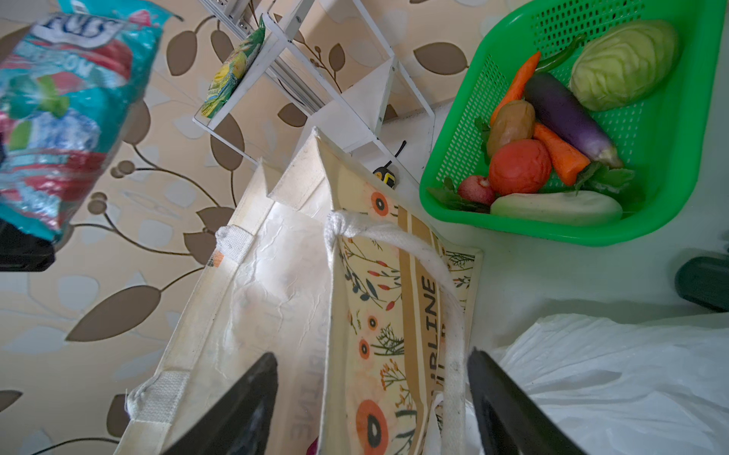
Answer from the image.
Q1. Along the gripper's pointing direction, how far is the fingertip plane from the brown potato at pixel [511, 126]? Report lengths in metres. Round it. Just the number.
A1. 0.32

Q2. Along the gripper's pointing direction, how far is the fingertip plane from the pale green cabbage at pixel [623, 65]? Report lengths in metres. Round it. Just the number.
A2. 0.26

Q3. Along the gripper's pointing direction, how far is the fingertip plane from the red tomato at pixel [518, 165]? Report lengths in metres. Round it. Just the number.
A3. 0.26

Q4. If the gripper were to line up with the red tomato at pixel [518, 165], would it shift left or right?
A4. right

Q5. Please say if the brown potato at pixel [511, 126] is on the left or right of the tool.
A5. right

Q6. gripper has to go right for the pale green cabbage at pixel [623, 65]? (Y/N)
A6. Y

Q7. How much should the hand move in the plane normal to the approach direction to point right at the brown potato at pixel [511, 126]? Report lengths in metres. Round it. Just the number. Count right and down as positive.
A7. (0.20, -0.04)

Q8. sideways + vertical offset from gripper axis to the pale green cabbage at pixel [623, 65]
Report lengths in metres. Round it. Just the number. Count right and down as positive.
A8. (0.28, -0.11)

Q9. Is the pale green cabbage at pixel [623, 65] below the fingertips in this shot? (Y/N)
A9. N

